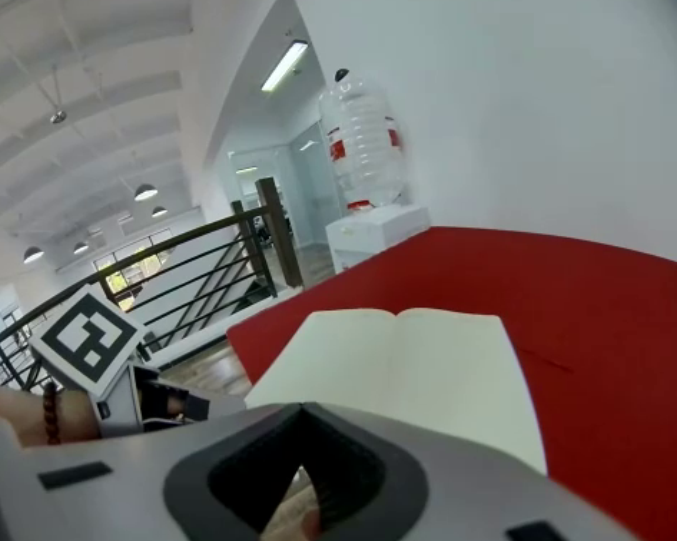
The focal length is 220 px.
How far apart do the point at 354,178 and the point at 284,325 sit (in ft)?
1.953

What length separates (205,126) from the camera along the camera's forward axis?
2431 mm

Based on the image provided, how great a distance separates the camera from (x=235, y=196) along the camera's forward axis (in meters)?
3.901

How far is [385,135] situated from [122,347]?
32.79 inches

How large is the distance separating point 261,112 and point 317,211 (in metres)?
2.571

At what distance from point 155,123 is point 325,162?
12.904 feet

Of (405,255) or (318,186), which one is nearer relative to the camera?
(405,255)

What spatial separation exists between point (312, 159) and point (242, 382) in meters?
4.525

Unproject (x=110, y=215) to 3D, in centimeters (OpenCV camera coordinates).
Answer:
(-575.7, -168.5, 370.3)

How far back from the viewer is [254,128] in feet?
13.916

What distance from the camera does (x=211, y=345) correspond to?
1840 millimetres

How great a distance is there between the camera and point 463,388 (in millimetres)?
185

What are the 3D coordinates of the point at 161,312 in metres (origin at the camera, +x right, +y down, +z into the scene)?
(-2.048, 0.454, 1.948)

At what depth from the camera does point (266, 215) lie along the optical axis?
2.065 meters

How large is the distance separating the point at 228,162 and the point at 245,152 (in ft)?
2.571

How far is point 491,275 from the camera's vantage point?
0.388 metres

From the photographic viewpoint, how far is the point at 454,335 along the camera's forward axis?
25.9 centimetres

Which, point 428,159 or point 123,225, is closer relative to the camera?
point 428,159

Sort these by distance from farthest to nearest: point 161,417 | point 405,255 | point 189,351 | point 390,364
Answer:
1. point 189,351
2. point 405,255
3. point 390,364
4. point 161,417

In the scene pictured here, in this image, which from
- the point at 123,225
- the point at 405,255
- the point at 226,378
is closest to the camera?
the point at 405,255

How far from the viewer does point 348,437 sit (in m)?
0.060

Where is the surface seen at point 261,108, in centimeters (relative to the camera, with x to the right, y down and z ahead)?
(-143.7, -344.0, 381.4)
